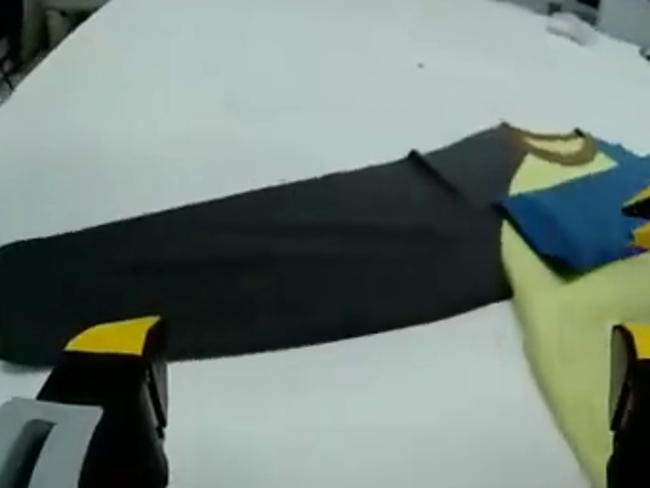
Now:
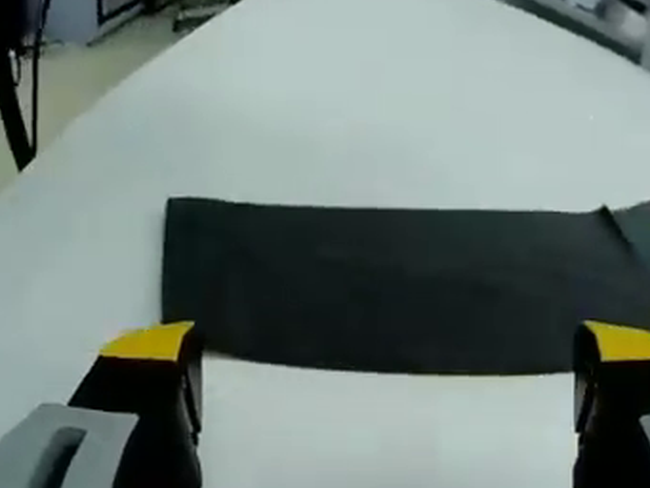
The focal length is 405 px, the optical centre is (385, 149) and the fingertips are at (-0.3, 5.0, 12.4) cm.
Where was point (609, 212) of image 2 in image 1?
[419, 156]
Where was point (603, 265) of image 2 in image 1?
[420, 211]
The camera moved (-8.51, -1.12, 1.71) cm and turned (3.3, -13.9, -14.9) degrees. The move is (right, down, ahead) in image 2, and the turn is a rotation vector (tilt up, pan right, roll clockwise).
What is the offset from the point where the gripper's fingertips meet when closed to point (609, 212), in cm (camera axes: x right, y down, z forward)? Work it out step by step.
Match in image 1: (419, 156)
Lens distortion: too large to triangulate
Estimated depth ≈ 30.5 cm
Right of the camera ≈ 19.1 cm
Down from the camera ≈ 5.3 cm
From the fingertips = (right, down, depth) - fingertips = (19.1, 5.3, 30.5) - (-0.3, 5.0, 12.4) = (19.4, 0.3, 18.1) cm
If I closed now, would that point be between the fingertips? no
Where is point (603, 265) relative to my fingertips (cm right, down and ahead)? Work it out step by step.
Match in image 1: (420, 211)
Lens distortion: too large to triangulate
Estimated depth ≈ 25.8 cm
Right of the camera ≈ 16.0 cm
Down from the camera ≈ 8.5 cm
From the fingertips = (right, down, depth) - fingertips = (16.0, 8.5, 25.8) - (-0.3, 5.0, 12.4) = (16.3, 3.5, 13.4) cm
If I closed now, would that point be between the fingertips? no
